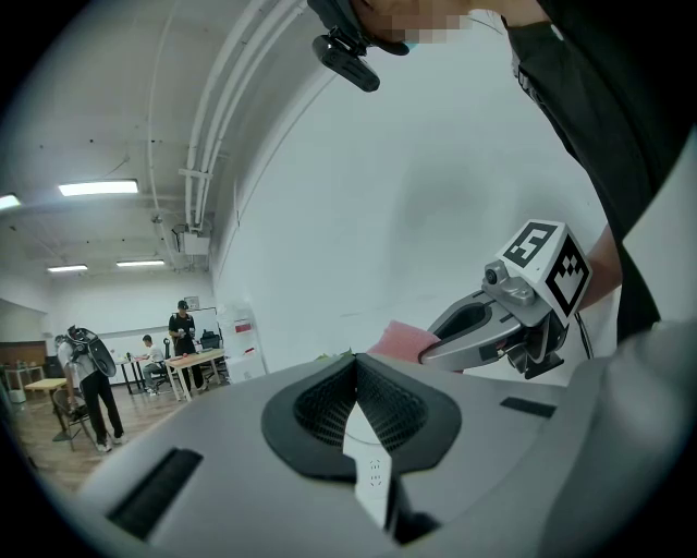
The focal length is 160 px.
more distant: the point at (312, 126) or the point at (224, 271) ... The point at (224, 271).
real distance the point at (375, 279) to the point at (312, 126) ... 79.7 cm.
true distance the point at (322, 295) to the point at (450, 210) ... 50.2 cm.
camera distance the point at (218, 170) minus the point at (450, 210) ... 148.4 cm.
closer: the point at (391, 266) or the point at (322, 295) ... The point at (391, 266).
the point at (375, 279) depth estimate ... 46.9 cm.
